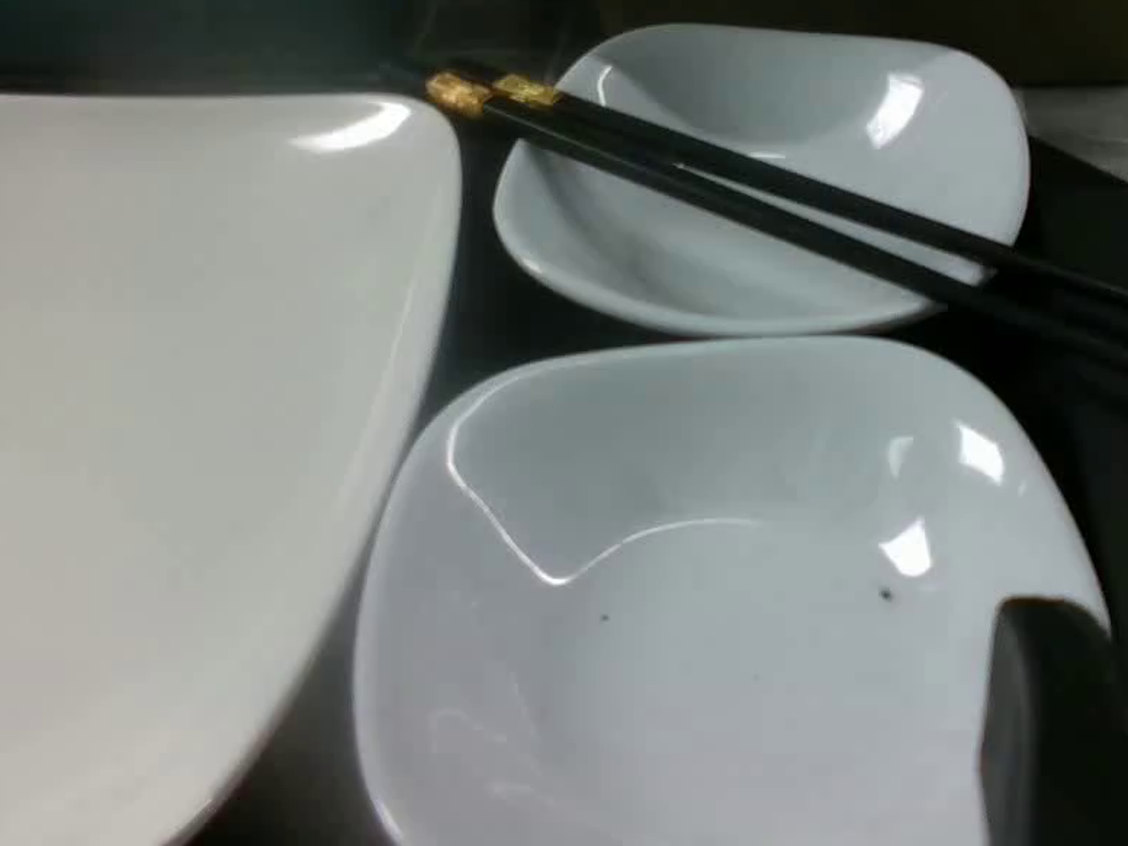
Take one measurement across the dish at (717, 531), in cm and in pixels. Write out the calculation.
Actual span: about 13.3 cm
Edge pixels: (362, 591), (1098, 591)
Span in the image = 1098 - 362 = 736 px
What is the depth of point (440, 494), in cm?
25.8
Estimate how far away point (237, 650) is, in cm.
25.3
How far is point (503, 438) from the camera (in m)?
0.27
